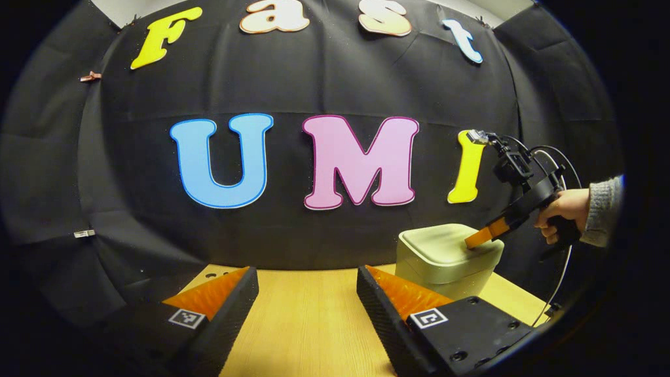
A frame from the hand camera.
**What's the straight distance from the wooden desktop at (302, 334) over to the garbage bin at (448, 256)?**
0.399 m.

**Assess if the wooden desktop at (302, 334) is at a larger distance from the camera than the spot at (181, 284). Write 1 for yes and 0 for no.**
0

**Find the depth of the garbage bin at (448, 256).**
0.326 m.

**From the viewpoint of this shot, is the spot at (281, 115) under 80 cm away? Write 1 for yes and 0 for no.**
1

